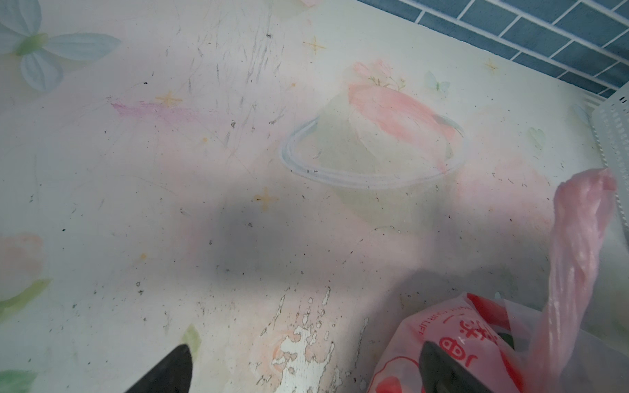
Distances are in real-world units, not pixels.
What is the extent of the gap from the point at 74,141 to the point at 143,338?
0.558ft

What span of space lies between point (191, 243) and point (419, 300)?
0.232 meters

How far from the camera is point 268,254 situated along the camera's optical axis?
21.3cm

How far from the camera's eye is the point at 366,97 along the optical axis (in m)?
0.324

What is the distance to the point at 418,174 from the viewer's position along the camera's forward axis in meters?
0.302

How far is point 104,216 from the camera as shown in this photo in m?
0.184

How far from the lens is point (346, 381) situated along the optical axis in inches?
7.65

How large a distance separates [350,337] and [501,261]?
221 millimetres

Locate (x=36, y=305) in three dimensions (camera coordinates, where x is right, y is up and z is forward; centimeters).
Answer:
(-19.9, -7.2, 15.2)

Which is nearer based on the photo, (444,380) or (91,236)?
(444,380)

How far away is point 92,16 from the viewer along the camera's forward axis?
0.805 feet

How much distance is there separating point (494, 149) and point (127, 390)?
50.0cm

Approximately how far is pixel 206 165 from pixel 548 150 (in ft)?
1.740

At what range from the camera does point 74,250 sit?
0.557ft

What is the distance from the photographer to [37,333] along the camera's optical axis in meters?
0.147

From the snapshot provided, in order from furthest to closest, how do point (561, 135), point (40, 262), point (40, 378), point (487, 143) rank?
point (561, 135), point (487, 143), point (40, 262), point (40, 378)

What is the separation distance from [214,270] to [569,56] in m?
0.707

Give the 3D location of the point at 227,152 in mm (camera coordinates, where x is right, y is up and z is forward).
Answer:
(-89, 40, 236)

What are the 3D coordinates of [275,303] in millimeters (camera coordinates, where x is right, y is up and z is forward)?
(-35, -90, 200)

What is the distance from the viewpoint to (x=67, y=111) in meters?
0.205

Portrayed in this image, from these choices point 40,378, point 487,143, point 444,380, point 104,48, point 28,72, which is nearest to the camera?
point 444,380

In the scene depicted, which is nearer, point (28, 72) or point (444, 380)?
point (444, 380)

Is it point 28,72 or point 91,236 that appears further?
point 28,72
